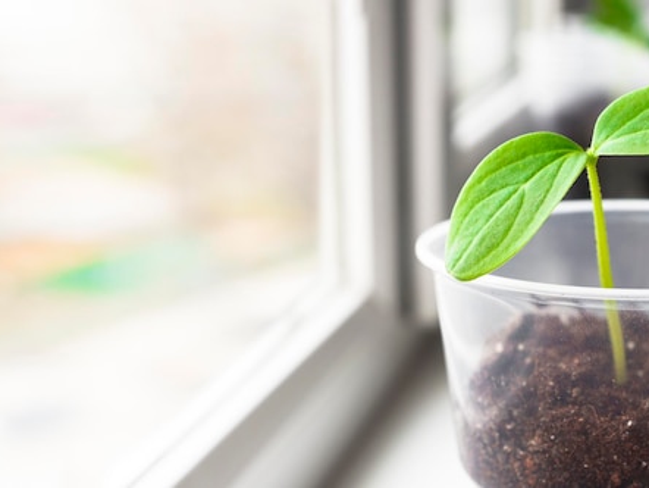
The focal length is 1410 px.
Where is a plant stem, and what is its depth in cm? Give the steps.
Position in the image: (605, 265)
Endpoints: (591, 156), (623, 382)
Size in pixels = sqrt((623 - 591)**2 + (382 - 156)**2) = 228 px
Real size ~ 4.5 cm
Distance from the camera = focal length * real size / size in pixels = 1410 * 4.5 / 228 = 27.8 cm
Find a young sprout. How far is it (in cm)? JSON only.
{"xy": [563, 160], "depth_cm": 26.7}
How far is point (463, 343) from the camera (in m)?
0.301
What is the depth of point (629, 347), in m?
0.279
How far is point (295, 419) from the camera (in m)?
0.347
